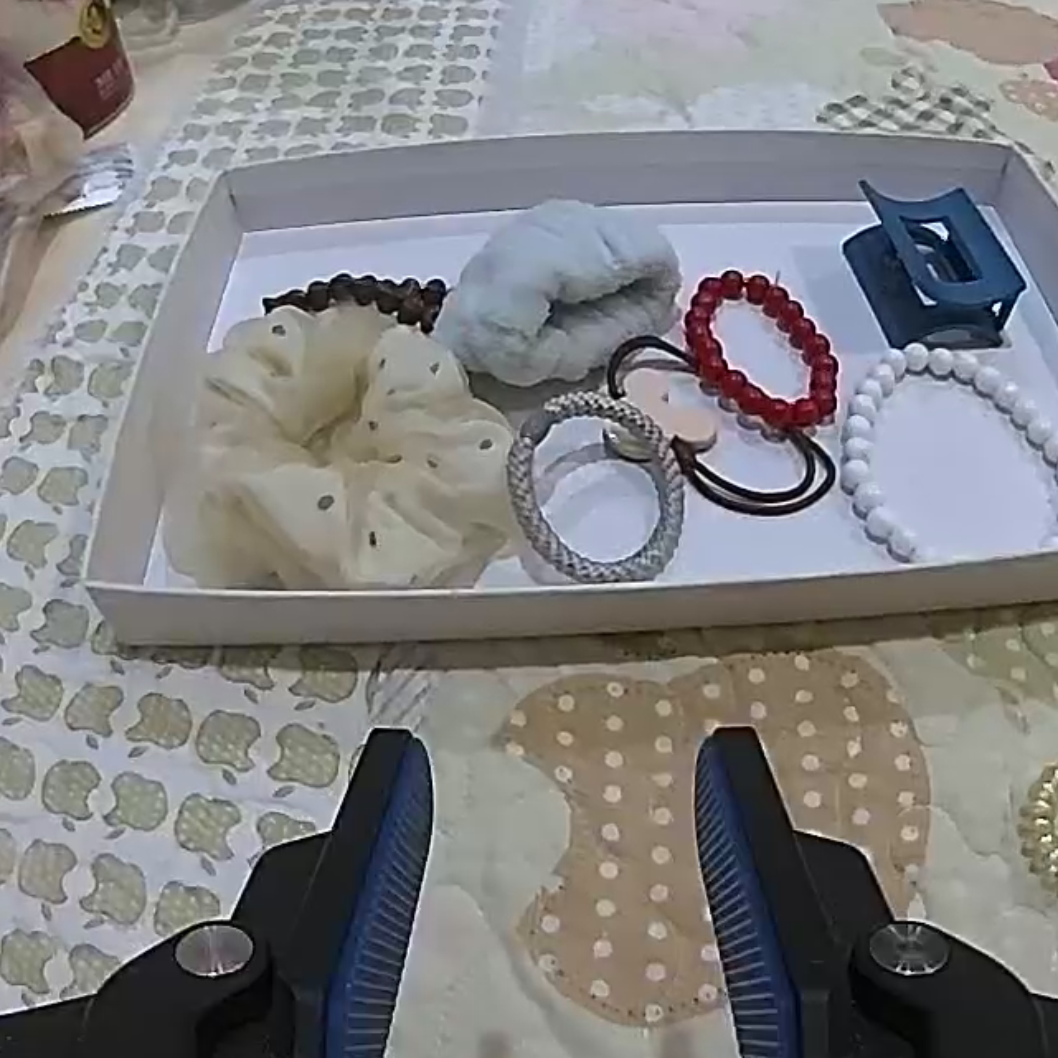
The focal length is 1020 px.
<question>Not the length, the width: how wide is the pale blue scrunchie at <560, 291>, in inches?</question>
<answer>2.3 in</answer>
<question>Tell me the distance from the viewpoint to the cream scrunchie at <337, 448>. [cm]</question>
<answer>30.2 cm</answer>
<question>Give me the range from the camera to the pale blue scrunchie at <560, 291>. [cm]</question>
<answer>31.2 cm</answer>
